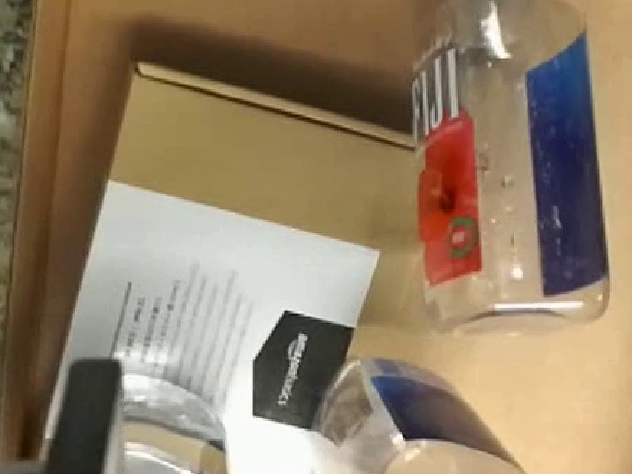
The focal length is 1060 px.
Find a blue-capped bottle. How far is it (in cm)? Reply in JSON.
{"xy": [503, 105], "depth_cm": 40.2}
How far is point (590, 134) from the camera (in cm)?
41.1
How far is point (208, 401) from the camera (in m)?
0.494
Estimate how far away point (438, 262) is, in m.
0.408
